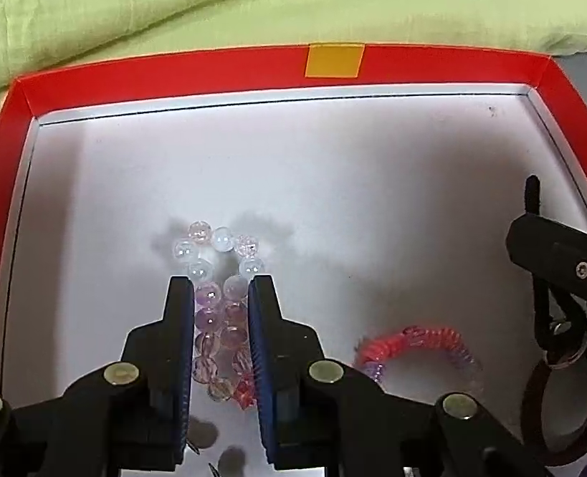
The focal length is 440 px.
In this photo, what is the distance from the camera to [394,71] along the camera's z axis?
185 mm

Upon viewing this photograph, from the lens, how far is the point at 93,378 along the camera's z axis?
0.252ft

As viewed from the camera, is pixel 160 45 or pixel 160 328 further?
pixel 160 45

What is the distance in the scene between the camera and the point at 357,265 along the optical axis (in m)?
0.153

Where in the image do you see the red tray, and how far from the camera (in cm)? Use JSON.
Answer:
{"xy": [430, 61], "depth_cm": 18.4}

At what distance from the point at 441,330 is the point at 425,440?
70 mm

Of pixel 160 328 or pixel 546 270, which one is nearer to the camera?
pixel 160 328

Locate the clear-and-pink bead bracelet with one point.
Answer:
(215,316)

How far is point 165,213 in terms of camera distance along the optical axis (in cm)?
15.2

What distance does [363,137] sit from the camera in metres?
0.180

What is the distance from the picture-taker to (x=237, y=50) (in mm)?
160

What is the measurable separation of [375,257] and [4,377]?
13.3 centimetres

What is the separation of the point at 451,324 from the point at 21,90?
0.615ft

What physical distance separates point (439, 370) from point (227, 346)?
71mm

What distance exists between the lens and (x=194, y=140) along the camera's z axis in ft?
0.552

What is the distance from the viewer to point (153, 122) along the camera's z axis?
0.169 metres

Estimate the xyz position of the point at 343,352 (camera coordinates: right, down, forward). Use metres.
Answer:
(0.017, 0.037, 0.138)

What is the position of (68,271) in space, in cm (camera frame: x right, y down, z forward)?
(-7.6, 1.3, 13.7)

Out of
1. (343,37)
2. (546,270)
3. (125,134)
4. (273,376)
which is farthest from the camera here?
(343,37)
